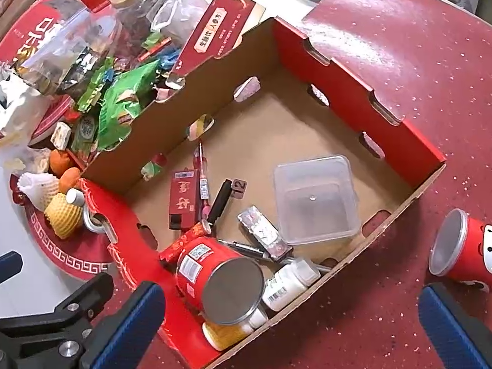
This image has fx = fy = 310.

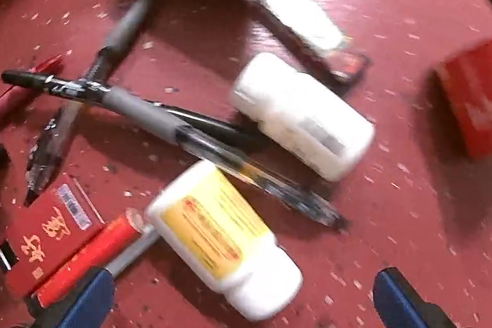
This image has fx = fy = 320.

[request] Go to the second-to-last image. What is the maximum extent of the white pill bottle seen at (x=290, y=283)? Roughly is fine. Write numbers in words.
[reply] Six centimetres.
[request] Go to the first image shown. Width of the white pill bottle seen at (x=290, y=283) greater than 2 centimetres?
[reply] Yes.
